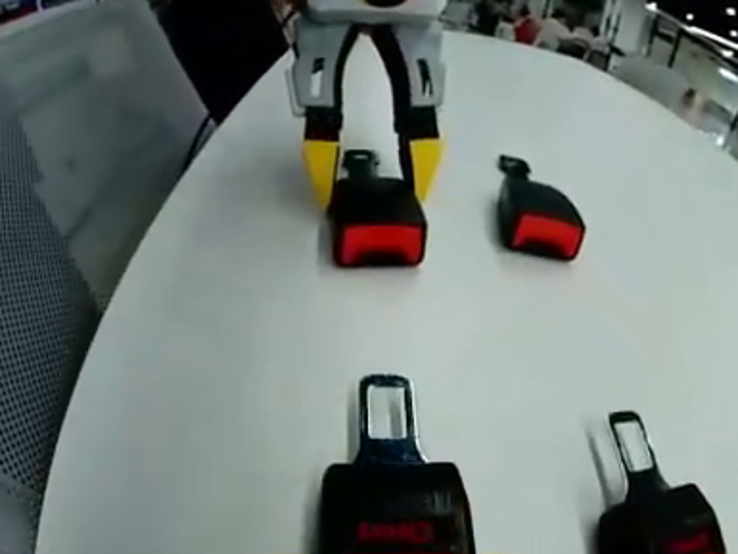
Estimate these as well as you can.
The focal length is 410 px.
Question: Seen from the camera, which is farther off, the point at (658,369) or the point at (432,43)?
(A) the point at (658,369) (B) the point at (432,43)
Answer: (B)

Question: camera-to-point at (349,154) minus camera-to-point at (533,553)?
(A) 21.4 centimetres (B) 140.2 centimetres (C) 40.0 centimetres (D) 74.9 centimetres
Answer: (A)

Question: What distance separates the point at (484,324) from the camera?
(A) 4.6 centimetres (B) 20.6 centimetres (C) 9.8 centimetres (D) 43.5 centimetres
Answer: (B)

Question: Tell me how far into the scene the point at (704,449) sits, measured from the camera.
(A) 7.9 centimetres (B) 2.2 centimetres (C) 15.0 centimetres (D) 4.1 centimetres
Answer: (C)

